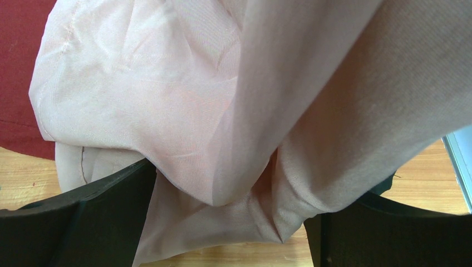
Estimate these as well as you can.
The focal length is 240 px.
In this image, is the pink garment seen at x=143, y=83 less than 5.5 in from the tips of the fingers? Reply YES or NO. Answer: YES
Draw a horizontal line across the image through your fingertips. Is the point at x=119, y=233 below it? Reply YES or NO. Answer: YES
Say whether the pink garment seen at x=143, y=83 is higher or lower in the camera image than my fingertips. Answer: higher
